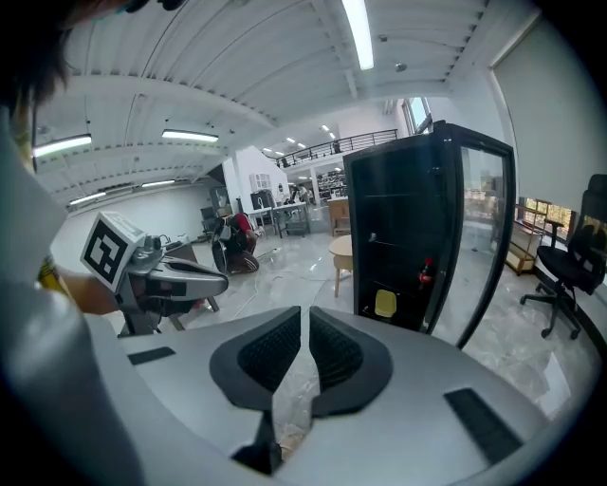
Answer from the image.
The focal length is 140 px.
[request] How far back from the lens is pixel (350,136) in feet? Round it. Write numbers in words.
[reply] seventeen feet
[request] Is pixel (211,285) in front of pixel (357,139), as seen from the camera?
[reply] yes
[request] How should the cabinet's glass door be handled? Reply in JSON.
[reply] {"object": "glass door", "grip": "hold the frame edge", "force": "gentle", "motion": "swing slowly on its hinges", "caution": "avoid knocking the glass"}
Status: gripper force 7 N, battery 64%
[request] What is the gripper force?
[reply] 7 N
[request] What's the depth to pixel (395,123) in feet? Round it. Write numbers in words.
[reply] fourteen feet
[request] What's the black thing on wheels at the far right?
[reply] It's an office chair.
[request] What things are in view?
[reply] Grippers, a marker cube, an open cabinet, chairs, tables, ceiling lights
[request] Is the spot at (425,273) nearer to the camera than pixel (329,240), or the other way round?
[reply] the spot at (425,273)
